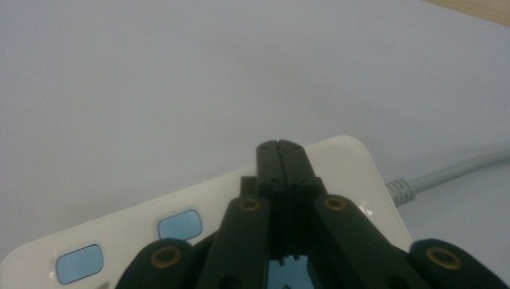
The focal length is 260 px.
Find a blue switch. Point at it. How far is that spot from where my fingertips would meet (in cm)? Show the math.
Where the fingertips would meet: pixel (275, 159), depth ≈ 11.2 cm
Blue switch: pixel (79, 263), depth ≈ 10.7 cm
Ahead = object depth - fingertip depth = 10.7 - 11.2 = -0.5 cm
Right of the fingertips ≈ -8.1 cm
Down from the fingertips ≈ 4.2 cm
Distance = √(ahead² + right² + down²) = √((-0.5)² + (-8.1)² + 4.2²) = 9.1 cm
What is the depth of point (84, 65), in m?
0.168
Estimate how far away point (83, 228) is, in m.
0.111
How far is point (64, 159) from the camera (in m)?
0.150
